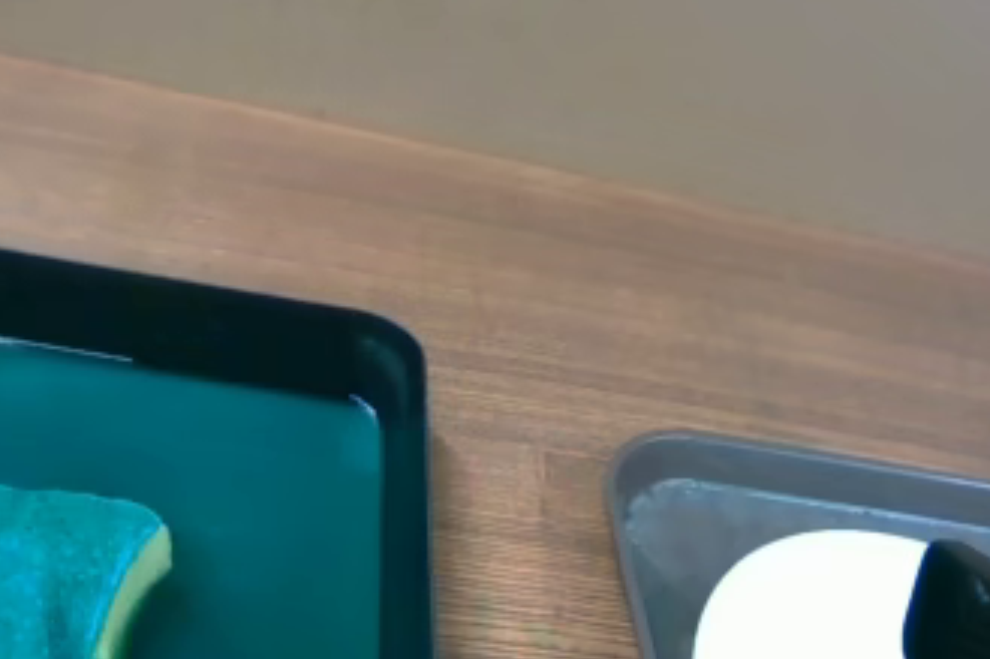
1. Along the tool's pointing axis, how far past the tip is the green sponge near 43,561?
approximately 119 millimetres
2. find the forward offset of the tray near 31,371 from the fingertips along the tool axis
approximately 226 millimetres
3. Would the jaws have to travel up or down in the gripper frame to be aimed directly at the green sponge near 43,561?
down
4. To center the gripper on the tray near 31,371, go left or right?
left
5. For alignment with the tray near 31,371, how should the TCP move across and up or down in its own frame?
left: 141 millimetres and down: 121 millimetres
